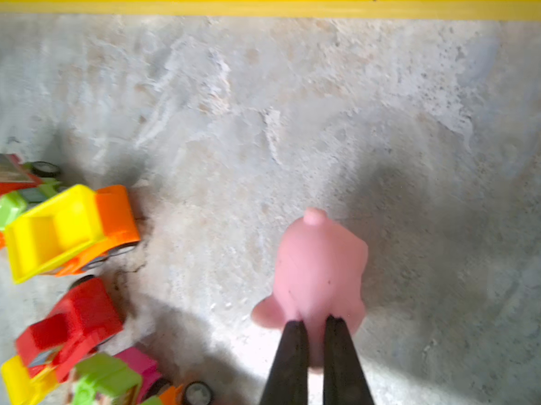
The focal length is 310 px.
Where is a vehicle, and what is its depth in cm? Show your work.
Location: (80, 228)
Endpoints: (58, 193), (80, 272)
Apparent size = √((80 - 58)² + (272 - 193)²) = 82 px
True size ≈ 4.1 cm
Depth = focal length · true size / apparent size = 310 · 4.1 / 82 = 15.5 cm
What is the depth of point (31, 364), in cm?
13.2
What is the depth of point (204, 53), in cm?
15.9
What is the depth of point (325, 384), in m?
0.076
